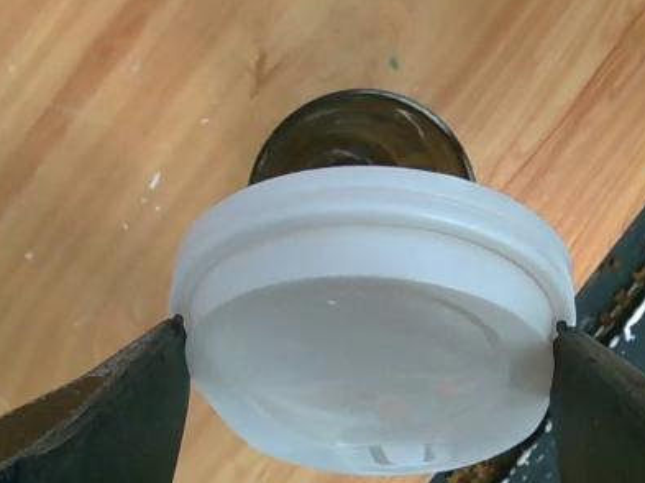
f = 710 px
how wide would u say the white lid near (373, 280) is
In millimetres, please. Looks like 75 millimetres.
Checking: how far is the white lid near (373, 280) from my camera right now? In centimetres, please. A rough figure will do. Roughly 12 centimetres.
